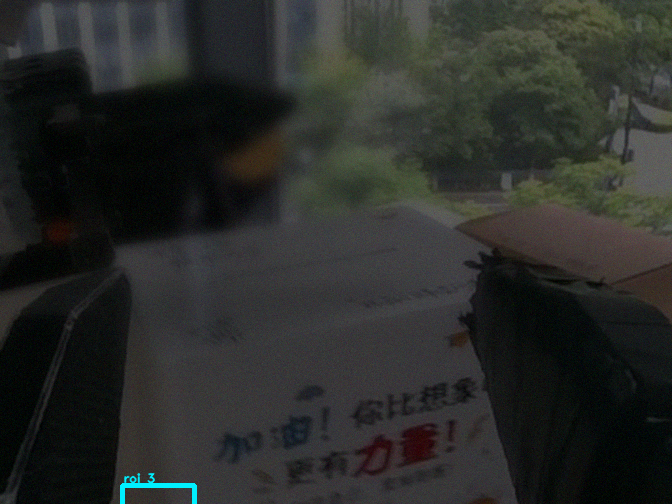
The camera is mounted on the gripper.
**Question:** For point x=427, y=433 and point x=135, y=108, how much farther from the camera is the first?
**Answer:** About 4.2 cm

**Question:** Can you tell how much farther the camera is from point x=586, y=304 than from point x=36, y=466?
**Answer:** About 2.0 cm

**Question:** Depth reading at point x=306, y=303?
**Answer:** About 27.5 cm

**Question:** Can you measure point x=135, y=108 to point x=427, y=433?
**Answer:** About 15.7 cm

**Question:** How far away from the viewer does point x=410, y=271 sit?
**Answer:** About 30.0 cm

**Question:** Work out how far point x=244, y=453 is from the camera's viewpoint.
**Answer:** About 26.1 cm

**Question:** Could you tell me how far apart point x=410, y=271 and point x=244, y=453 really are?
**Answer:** About 9.6 cm

